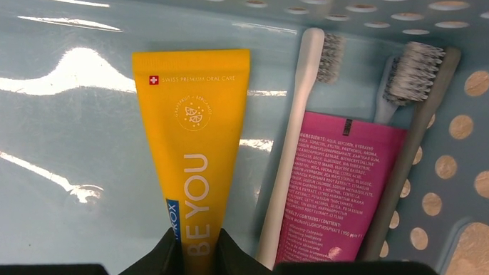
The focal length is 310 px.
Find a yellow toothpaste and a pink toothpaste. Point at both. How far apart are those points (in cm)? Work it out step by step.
Yellow toothpaste: pixel (192, 82), depth ≈ 11.9 cm
Pink toothpaste: pixel (347, 151), depth ≈ 13.1 cm
Offset in the image plane ≈ 7.1 cm
Depth offset = 13.1 − 11.9 = 1.2 cm
Distance = √(offset in the image plane² + depth offset²) = √(7.1² + 1.2²) = 7.2 cm
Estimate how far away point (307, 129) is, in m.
0.133
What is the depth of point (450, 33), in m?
0.100
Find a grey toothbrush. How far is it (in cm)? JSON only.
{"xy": [423, 75], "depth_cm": 11.0}
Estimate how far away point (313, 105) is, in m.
0.136
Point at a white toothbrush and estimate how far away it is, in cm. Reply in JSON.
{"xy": [322, 46], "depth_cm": 12.3}
